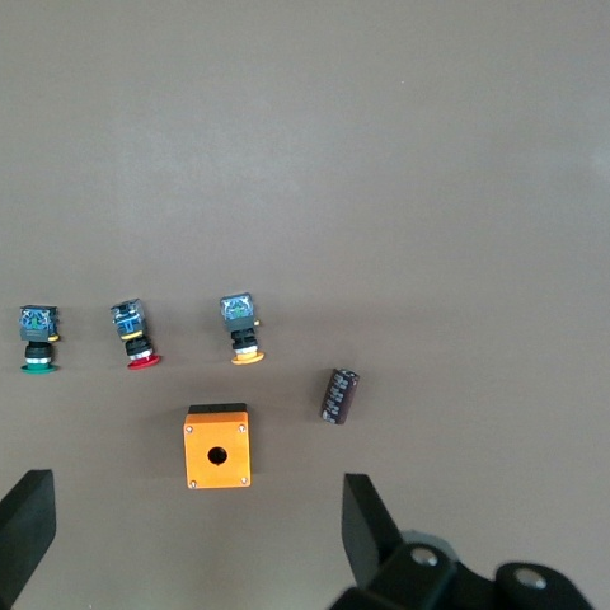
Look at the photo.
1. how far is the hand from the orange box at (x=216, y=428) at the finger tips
It measures 39.1 centimetres.
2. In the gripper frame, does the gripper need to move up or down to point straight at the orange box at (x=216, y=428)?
The gripper should go down.
